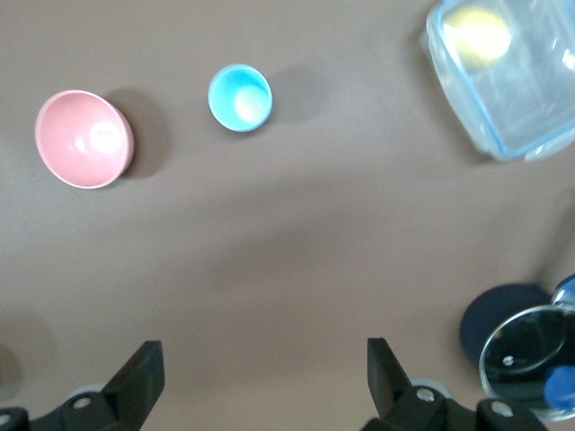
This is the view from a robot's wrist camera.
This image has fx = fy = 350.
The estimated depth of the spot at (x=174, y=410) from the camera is 63.3 cm.
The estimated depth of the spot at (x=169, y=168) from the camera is 53.2 cm.
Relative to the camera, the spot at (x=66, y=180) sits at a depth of 49.6 cm.
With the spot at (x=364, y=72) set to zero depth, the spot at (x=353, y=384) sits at 10.7 cm.
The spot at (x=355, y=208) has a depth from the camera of 51.8 cm.
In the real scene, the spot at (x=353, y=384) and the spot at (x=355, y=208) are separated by 30.3 cm, point to point.
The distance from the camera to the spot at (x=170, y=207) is 54.6 cm.
